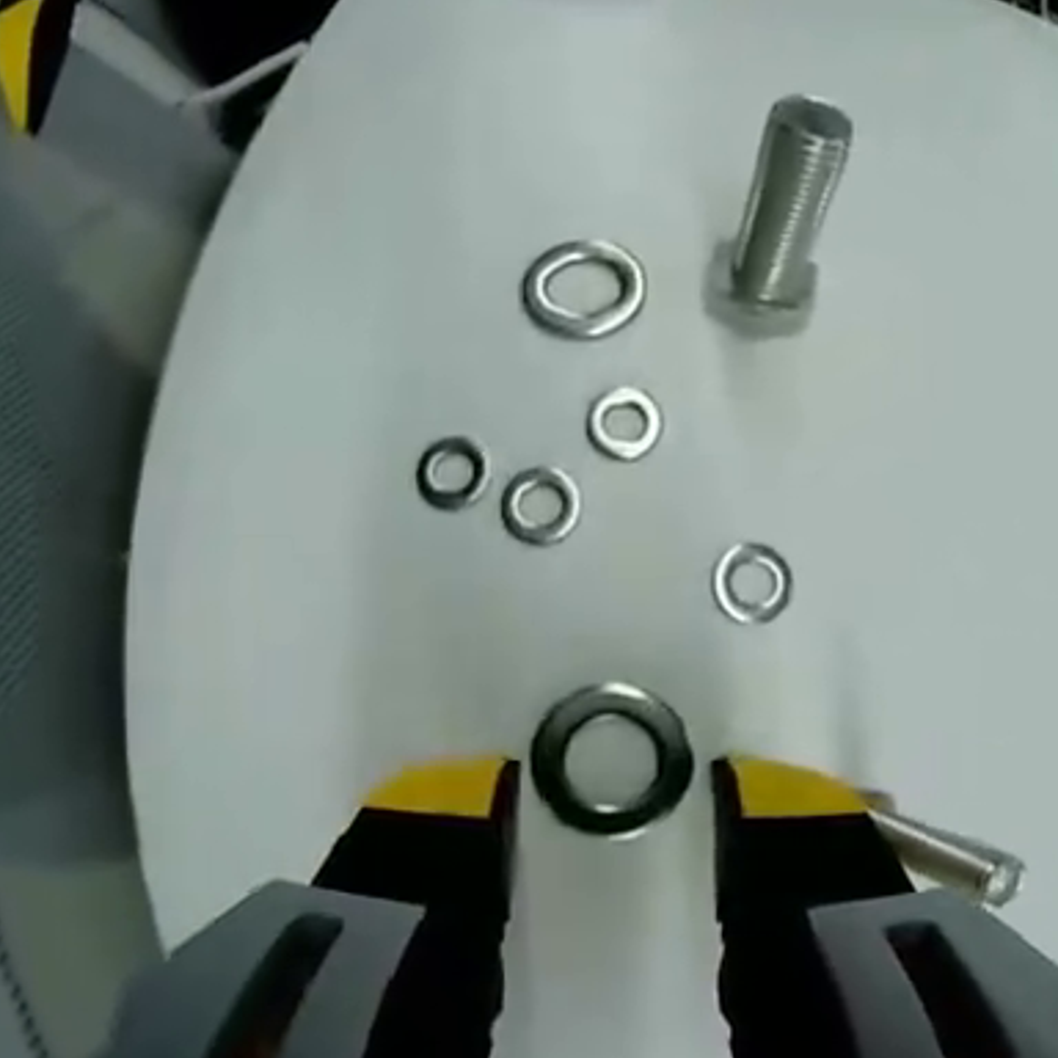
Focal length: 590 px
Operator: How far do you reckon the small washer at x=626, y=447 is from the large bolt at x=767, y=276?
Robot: 2.2 in.
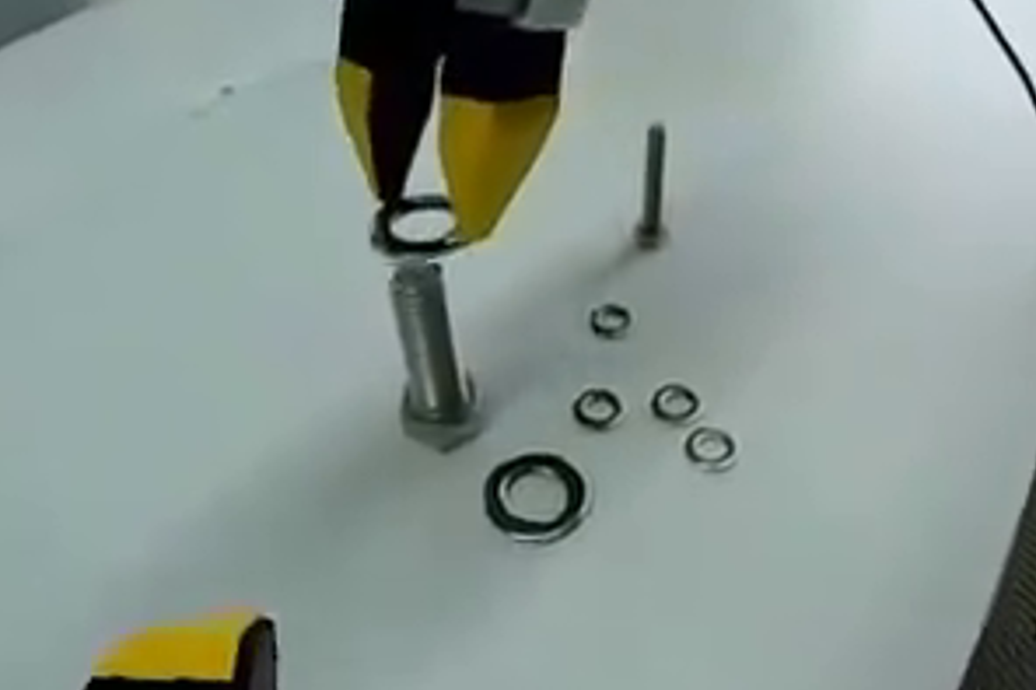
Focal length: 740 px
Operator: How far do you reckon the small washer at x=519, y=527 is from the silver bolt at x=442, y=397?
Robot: 2.1 in.
